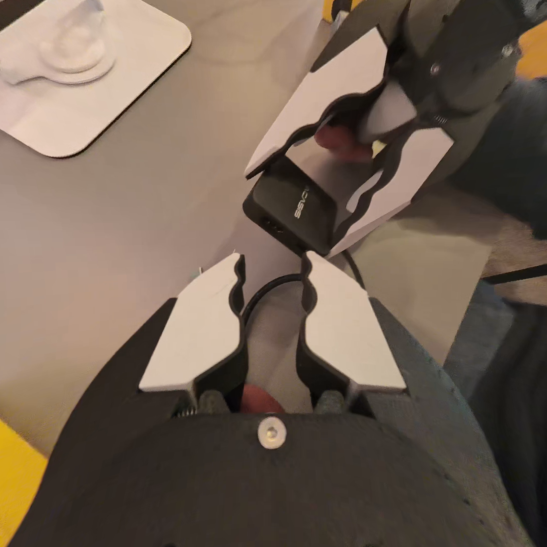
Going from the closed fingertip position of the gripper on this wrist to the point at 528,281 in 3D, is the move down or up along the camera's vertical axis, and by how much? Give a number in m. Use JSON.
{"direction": "down", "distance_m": 0.048}

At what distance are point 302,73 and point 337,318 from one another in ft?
1.08

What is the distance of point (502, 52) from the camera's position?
12.7cm

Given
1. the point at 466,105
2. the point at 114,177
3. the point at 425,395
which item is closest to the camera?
the point at 425,395

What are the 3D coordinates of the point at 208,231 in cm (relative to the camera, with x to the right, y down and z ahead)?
(-6.3, -4.1, 22.3)

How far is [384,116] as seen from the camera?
156 mm

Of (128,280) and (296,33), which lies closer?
(128,280)

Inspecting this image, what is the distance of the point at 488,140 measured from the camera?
0.703 feet

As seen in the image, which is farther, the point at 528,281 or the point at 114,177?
the point at 528,281

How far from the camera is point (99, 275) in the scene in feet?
0.67

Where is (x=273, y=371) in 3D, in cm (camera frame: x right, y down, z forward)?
(0.0, 8.4, 19.8)

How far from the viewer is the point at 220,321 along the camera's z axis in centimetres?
8.2

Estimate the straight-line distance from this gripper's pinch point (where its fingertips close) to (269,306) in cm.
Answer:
8.0

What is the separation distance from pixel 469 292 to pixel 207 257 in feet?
0.86

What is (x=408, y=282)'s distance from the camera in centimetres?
22.8

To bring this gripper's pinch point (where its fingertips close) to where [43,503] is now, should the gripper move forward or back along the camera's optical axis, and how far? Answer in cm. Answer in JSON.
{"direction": "back", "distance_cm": 10.0}

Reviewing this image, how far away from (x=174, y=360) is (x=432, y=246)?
26.6 centimetres

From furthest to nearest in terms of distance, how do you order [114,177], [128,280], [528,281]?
[528,281] → [114,177] → [128,280]

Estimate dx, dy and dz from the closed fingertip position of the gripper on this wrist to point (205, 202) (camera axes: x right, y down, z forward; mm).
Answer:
(-68, -61, 88)

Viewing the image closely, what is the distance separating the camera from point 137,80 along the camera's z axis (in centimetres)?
25.4

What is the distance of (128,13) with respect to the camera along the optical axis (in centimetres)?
27.6

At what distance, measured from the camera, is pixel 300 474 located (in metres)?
0.04

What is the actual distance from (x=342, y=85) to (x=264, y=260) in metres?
0.14

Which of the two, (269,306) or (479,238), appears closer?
(269,306)

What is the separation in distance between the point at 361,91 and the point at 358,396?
6.04 inches

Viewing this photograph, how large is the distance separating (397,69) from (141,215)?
227mm

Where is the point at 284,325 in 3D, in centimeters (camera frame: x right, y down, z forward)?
(1.0, 4.7, 20.8)
